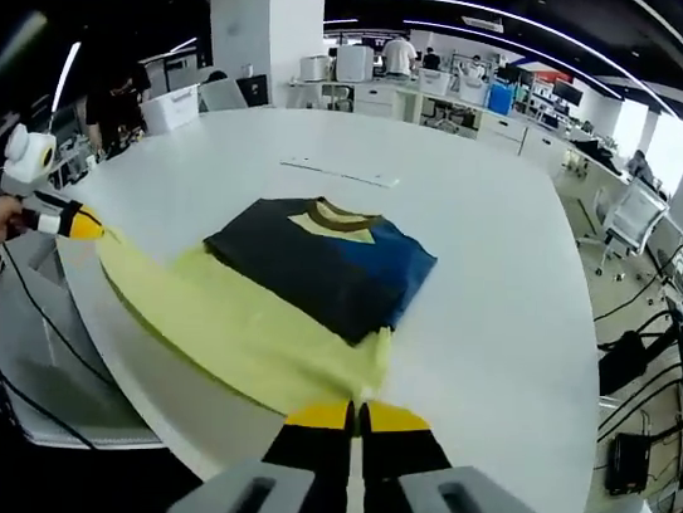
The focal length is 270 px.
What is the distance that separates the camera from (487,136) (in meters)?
1.806

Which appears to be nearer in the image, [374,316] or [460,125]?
[374,316]

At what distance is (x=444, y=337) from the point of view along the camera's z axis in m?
0.285

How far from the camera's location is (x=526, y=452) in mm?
170

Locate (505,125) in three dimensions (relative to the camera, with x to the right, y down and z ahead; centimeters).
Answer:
(130.8, -111.1, 167.4)

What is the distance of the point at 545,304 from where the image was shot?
1.032 ft

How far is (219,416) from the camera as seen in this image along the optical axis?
0.213m

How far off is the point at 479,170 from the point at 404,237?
1.464 feet

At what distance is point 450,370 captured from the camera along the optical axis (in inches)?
10.00

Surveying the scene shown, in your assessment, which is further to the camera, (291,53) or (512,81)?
(512,81)

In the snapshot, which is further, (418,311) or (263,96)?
(263,96)

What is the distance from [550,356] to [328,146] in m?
0.725

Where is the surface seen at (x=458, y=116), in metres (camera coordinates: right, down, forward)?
(2.006, -2.518, 3.873)

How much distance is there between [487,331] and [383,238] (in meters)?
0.208

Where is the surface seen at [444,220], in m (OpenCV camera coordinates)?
(0.189, -0.068, 0.459)

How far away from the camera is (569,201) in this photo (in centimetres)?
235.2

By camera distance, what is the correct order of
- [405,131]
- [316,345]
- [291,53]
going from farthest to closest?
[291,53] > [405,131] > [316,345]

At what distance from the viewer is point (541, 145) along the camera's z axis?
5.250ft

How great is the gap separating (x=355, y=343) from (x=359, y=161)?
0.496 meters

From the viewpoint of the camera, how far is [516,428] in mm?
193

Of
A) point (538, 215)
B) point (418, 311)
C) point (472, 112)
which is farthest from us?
point (472, 112)

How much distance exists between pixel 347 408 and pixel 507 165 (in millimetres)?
915

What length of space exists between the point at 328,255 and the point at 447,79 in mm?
2240
